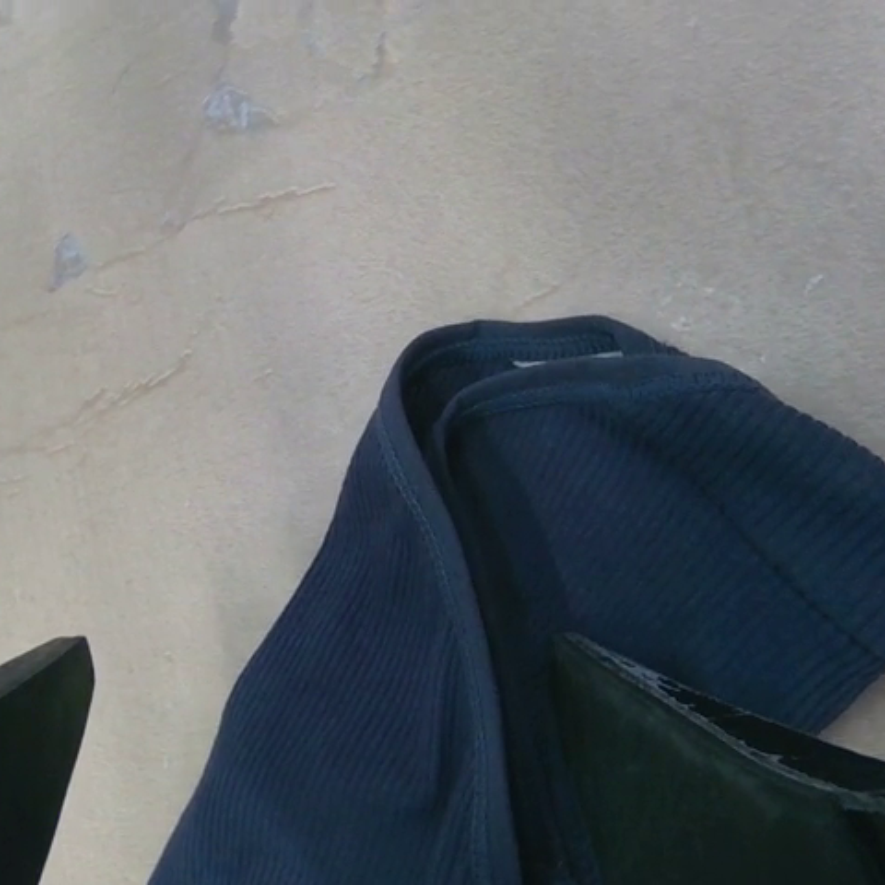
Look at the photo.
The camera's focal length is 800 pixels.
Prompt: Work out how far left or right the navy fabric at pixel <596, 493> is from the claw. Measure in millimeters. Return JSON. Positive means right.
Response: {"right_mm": 51}

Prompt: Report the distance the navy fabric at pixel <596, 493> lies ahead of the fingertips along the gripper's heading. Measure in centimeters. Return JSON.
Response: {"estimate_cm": 1.6}

